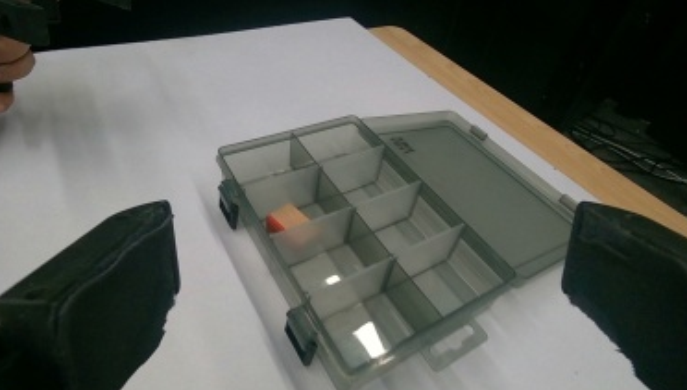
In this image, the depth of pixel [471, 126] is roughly 0.433 meters.
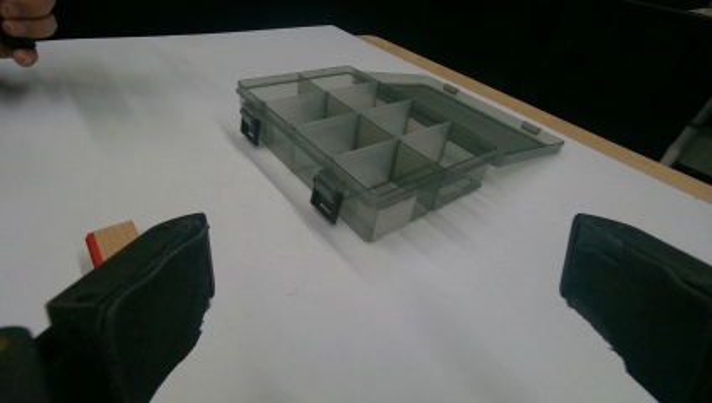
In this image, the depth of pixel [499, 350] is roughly 0.194 meters.
